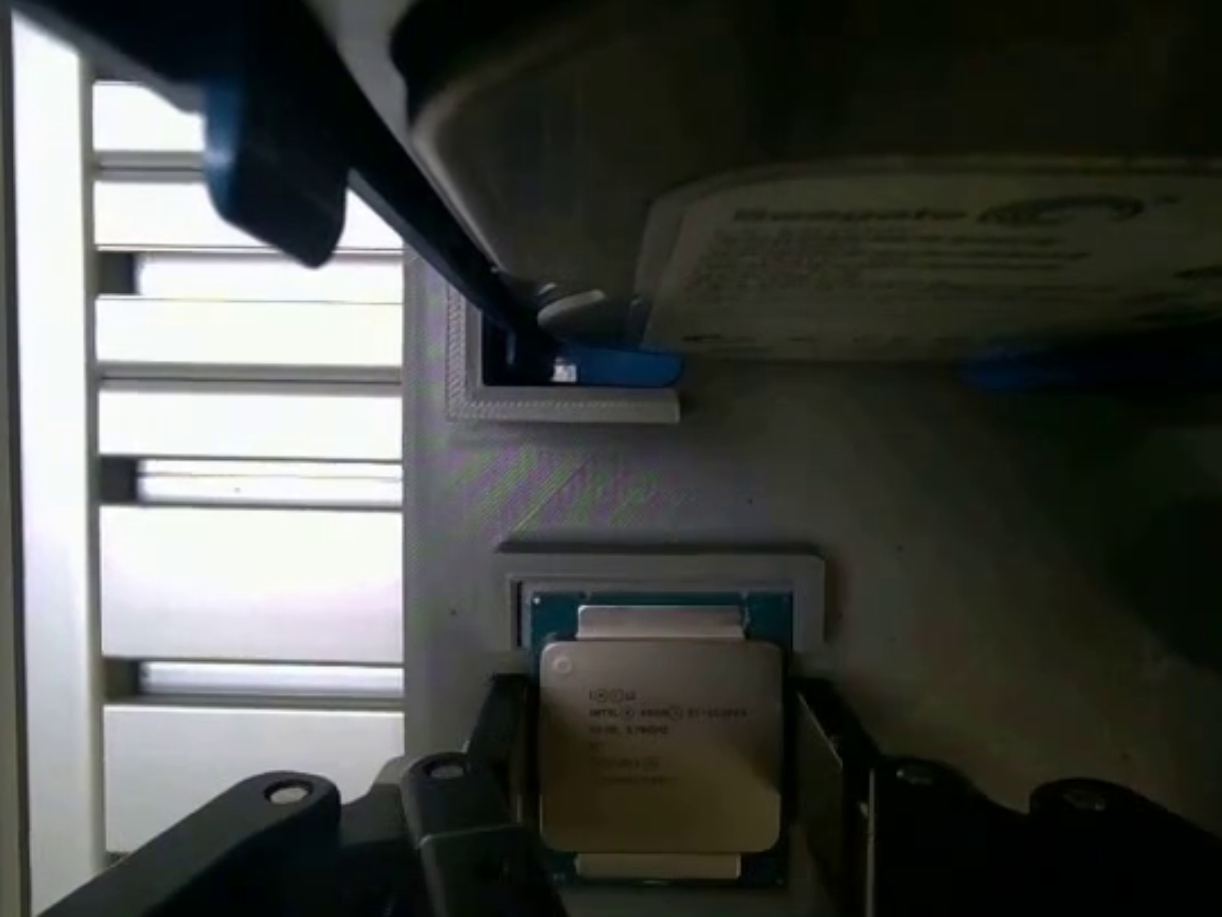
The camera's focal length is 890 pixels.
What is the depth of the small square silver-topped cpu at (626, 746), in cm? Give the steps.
Real span ≈ 4.0 cm
Endpoints: (538, 746), (782, 746)
Apparent span = 782 − 538 = 244 px
Distance = focal length × real span ÷ apparent span = 890 × 4.0 ÷ 244 = 14.6 cm
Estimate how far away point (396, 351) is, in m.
0.166
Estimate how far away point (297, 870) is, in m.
0.093
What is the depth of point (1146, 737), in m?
0.162
